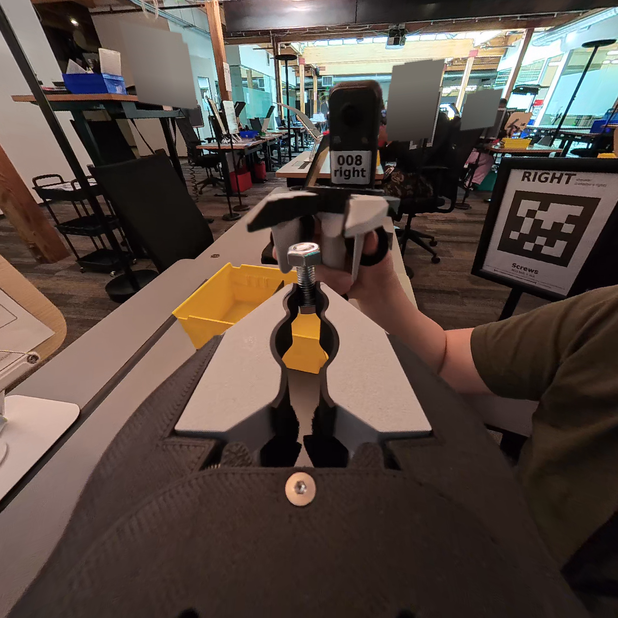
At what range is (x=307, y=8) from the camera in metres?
4.50

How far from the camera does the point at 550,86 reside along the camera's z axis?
4.69m

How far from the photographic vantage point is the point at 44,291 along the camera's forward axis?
2061 mm

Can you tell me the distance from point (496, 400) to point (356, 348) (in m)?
0.64

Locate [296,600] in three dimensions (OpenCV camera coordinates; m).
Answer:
(-0.002, 0.043, 0.038)

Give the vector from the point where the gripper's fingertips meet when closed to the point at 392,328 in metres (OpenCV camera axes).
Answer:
(0.111, 0.040, 0.189)

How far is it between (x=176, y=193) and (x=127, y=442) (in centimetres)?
131.1

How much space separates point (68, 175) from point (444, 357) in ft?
19.53

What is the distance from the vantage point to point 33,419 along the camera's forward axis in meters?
0.41

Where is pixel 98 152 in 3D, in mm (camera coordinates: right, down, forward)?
(-1636, -1212, 2011)

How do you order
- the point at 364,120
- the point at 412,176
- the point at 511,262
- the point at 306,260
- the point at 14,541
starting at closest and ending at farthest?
the point at 306,260, the point at 364,120, the point at 14,541, the point at 511,262, the point at 412,176

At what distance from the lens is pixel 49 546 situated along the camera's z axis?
294mm

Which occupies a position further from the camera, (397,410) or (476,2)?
(476,2)

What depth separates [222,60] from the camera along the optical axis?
16.247ft

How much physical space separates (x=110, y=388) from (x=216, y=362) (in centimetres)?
51.9

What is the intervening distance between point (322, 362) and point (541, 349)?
0.974ft

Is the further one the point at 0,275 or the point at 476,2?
the point at 476,2

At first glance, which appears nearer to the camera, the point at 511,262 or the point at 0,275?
the point at 0,275

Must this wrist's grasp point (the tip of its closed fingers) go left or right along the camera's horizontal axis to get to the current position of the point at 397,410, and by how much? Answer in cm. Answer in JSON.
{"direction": "right", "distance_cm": 2.4}

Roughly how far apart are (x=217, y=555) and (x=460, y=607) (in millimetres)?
37

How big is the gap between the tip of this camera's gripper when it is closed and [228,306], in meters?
0.53

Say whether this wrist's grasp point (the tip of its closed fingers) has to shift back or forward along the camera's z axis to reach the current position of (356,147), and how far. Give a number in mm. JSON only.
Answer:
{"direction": "forward", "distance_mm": 87}

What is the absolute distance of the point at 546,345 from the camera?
298 mm

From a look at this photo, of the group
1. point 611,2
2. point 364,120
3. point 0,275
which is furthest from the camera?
point 611,2

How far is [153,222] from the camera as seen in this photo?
37.81 inches

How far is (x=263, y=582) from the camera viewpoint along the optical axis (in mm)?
40

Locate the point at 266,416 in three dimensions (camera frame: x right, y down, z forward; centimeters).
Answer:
(-1.1, 2.9, 6.9)
